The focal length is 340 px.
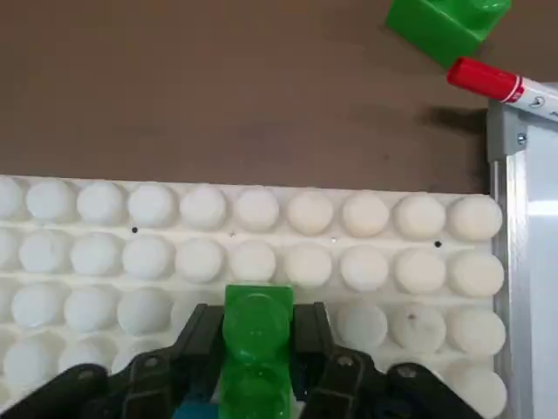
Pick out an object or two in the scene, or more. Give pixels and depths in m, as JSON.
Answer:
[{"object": "green block", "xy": [257, 336], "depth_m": 0.118}, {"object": "white baseplate", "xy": [366, 263], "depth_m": 0.188}]

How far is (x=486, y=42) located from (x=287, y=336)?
25.1cm

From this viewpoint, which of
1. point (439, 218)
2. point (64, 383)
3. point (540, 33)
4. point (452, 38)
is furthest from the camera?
point (540, 33)

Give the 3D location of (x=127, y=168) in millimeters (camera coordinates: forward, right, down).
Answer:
(239, -110, -32)

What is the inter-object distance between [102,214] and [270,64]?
0.504ft

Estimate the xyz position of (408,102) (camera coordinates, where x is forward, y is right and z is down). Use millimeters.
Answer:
(237, 89, -78)

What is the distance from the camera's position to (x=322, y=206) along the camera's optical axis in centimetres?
19.2

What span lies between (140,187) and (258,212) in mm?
72

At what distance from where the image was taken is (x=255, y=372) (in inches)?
4.75

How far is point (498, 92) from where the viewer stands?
0.19 metres

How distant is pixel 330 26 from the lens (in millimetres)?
246

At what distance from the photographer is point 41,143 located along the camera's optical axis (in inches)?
9.62

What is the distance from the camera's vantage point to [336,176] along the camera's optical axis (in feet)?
0.76

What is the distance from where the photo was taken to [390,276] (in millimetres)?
191

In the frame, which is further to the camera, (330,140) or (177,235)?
(330,140)

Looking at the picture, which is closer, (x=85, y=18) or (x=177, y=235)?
(x=177, y=235)

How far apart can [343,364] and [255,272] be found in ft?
0.32

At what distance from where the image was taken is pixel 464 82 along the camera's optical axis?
187mm
